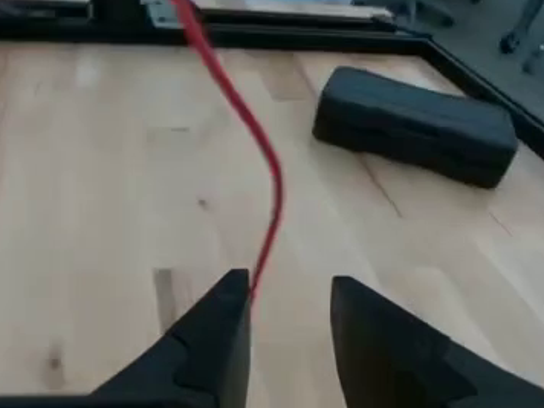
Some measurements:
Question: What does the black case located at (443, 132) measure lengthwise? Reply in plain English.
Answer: About 15.4cm, I think.

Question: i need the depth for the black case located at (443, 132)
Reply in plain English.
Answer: Maybe 38.4cm.

